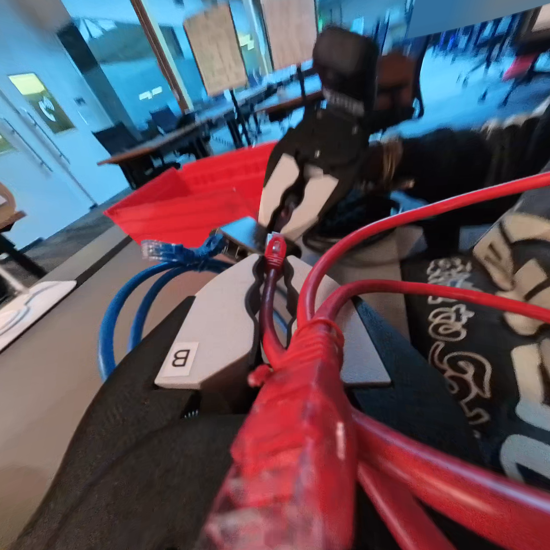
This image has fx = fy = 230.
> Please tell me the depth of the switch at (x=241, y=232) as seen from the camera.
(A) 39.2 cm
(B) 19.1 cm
B
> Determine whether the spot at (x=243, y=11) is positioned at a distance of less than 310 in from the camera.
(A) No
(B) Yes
B
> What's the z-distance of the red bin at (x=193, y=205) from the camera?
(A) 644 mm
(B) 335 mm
B
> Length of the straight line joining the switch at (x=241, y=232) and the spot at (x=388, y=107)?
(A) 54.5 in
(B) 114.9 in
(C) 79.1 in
C
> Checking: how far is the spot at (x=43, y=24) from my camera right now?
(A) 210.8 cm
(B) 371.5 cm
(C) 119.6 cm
B
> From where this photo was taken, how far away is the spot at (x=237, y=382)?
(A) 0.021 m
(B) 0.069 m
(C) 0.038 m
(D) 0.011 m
B
